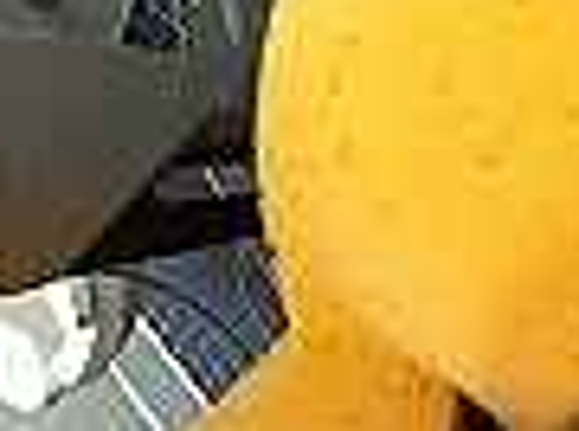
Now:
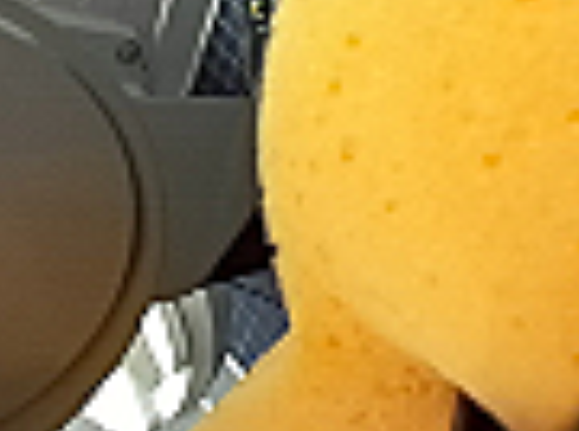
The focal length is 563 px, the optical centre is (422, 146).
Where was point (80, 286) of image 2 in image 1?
out of view
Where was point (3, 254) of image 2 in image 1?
out of view
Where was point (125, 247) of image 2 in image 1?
out of view
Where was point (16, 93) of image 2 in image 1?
out of view
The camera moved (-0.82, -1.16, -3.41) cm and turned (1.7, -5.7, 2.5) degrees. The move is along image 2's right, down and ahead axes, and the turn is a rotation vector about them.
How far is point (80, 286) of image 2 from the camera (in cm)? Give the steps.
Match in image 1: out of view, so can't triangulate
Depth by eye ≈ 15.5 cm
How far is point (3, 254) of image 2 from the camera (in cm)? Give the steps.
Match in image 1: out of view, so can't triangulate
Depth by eye ≈ 14.4 cm
